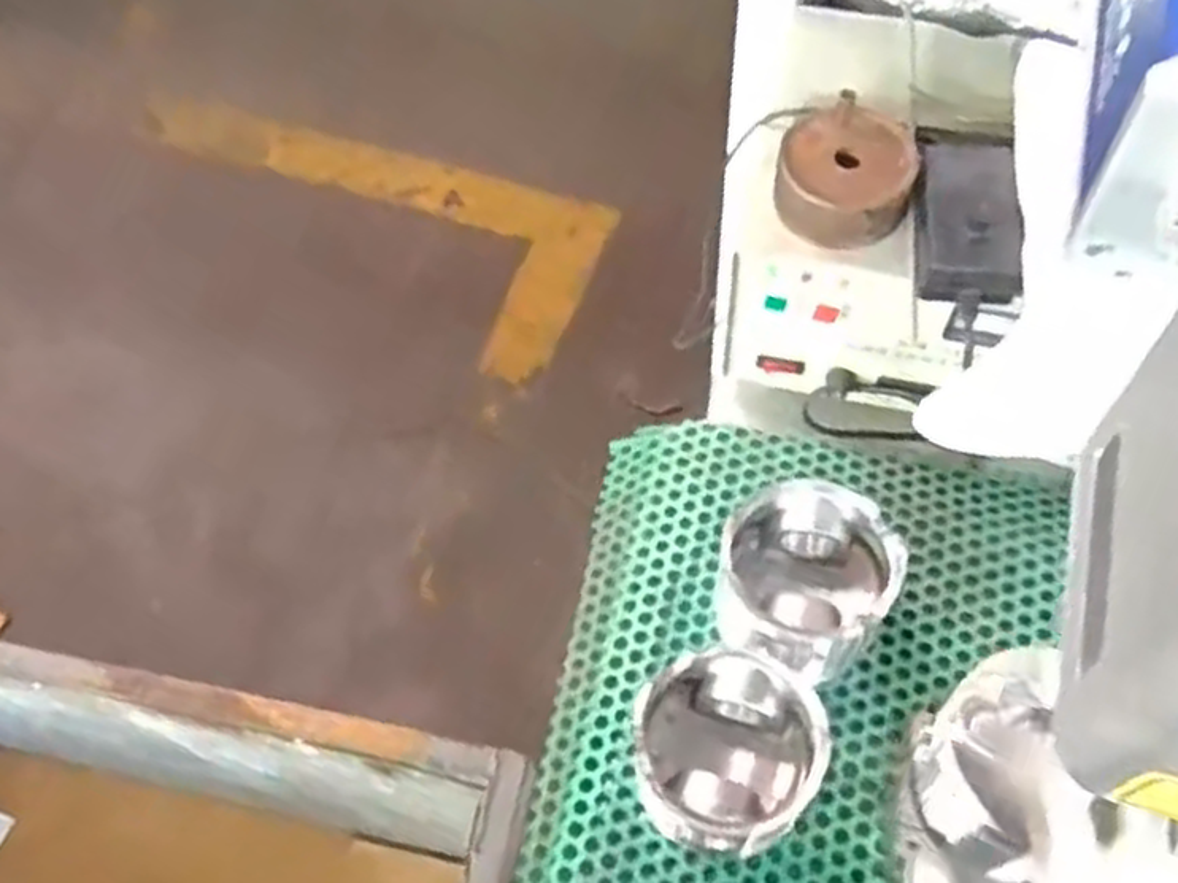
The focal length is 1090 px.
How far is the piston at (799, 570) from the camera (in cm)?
60.1
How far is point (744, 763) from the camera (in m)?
0.526
